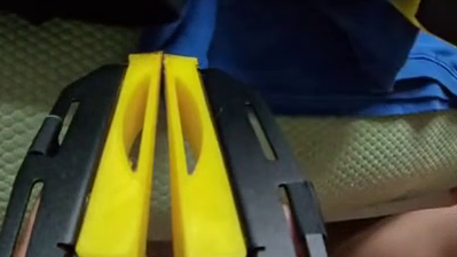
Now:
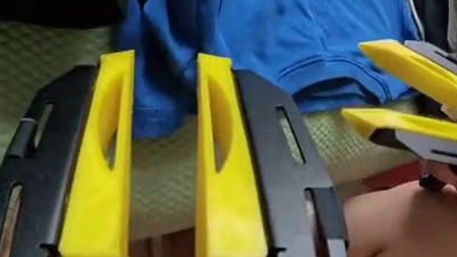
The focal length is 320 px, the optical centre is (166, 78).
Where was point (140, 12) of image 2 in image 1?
[198, 8]
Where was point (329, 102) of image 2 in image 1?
[407, 106]
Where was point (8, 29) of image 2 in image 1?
[72, 27]
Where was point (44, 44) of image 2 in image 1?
[106, 41]
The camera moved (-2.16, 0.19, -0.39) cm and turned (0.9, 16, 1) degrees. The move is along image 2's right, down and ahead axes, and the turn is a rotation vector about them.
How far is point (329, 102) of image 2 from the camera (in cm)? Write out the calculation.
Same point in image 1: (407, 106)
Lens distortion: too large to triangulate
Estimated depth ≈ 34.6 cm
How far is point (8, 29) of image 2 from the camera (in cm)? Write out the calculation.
Same point in image 1: (72, 27)
Lens distortion: too large to triangulate
Estimated depth ≈ 20.8 cm
